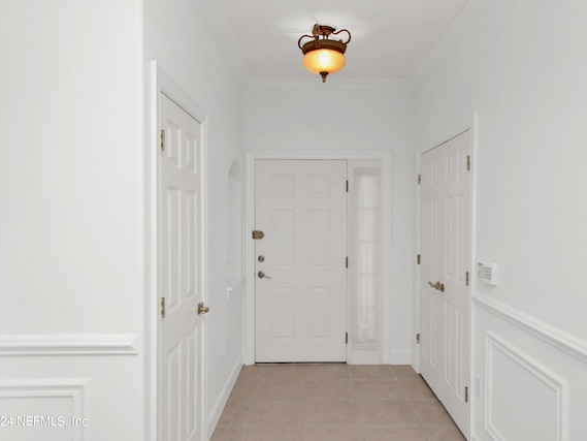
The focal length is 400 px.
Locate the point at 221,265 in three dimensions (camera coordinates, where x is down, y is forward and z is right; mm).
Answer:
(341, 2994, -540)

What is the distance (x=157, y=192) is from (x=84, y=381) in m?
0.79

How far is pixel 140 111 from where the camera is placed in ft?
5.18

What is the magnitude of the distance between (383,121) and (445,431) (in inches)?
107

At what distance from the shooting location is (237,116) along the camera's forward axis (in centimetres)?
365

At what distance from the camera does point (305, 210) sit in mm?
3959

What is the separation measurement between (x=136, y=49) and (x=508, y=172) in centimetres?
185

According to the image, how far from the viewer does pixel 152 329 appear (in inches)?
65.8

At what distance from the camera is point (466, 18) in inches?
97.8

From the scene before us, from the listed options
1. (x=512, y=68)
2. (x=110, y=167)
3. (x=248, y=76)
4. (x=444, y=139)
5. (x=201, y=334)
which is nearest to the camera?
(x=110, y=167)

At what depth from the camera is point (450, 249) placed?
292cm

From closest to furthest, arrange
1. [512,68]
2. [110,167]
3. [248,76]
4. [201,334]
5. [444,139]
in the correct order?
[110,167], [512,68], [201,334], [444,139], [248,76]

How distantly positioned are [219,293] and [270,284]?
1.12 m

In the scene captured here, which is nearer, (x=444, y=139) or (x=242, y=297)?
(x=444, y=139)

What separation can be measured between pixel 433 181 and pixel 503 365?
164 cm

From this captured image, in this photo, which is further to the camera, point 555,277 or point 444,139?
point 444,139

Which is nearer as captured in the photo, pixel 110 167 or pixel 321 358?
pixel 110 167

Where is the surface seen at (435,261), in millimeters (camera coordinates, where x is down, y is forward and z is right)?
(345, 3271, 1190)

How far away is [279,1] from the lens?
2405mm

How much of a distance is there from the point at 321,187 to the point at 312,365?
5.78 feet

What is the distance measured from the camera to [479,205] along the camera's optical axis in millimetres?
2403

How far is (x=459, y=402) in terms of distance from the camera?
270cm

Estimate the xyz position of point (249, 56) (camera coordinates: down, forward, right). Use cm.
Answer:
(-134, 326, -36)
